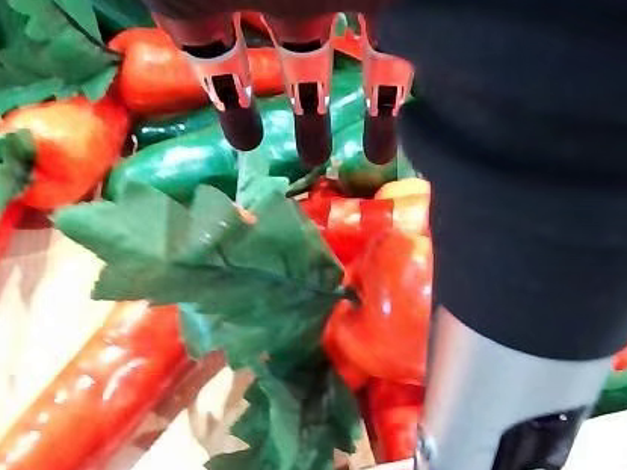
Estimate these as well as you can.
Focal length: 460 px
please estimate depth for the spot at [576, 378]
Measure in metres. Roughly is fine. Close to 0.06 m.
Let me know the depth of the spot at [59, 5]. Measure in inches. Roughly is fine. The spot at [59, 5] sits about 9 in away.
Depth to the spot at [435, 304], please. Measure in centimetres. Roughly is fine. Close to 7 cm.
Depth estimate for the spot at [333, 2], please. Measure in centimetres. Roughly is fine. Roughly 7 cm.
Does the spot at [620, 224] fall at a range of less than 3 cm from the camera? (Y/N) N
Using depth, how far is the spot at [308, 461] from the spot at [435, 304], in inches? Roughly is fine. Somewhere around 3 in.
